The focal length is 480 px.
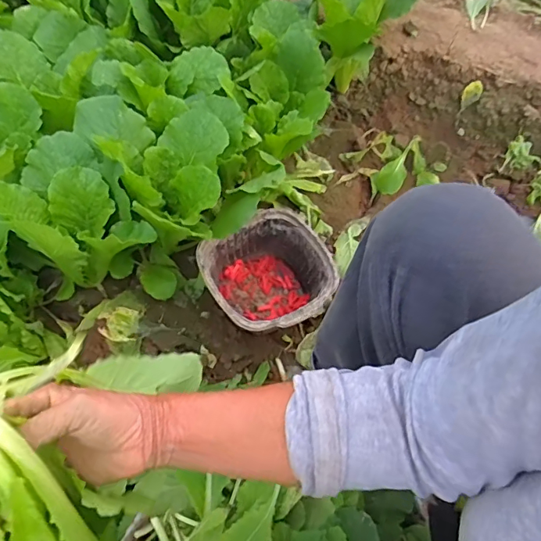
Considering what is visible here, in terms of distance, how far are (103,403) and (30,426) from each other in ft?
0.159

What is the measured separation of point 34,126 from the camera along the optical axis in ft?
2.318

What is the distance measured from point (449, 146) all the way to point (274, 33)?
1.333ft

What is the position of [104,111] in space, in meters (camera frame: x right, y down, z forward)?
(-0.233, -0.223, 0.677)

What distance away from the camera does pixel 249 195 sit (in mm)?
680

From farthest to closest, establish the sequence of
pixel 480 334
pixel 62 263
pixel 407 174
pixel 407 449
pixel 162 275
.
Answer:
1. pixel 407 174
2. pixel 162 275
3. pixel 62 263
4. pixel 407 449
5. pixel 480 334

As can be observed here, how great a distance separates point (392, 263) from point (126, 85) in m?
0.522

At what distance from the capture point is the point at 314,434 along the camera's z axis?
35.7 cm

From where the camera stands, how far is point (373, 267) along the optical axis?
0.427 metres

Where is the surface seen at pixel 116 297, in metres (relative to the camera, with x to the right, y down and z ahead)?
(-0.254, 0.045, 0.798)

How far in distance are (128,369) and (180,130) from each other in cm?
38.5

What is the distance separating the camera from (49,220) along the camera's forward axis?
694 mm

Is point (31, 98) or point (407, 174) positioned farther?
point (407, 174)

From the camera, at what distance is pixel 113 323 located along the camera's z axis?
773 millimetres

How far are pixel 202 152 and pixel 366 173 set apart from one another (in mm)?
389

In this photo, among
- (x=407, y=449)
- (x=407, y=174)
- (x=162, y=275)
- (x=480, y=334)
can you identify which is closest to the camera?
(x=480, y=334)

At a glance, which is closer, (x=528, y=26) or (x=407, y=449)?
(x=407, y=449)

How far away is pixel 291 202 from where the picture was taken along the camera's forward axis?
2.926ft

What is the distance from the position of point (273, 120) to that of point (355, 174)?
226mm

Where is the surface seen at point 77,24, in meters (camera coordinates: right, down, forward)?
(-0.339, -0.431, 0.844)

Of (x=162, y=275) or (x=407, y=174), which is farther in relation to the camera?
(x=407, y=174)

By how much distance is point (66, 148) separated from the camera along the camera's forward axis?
68.5 cm

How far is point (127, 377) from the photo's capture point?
455 millimetres
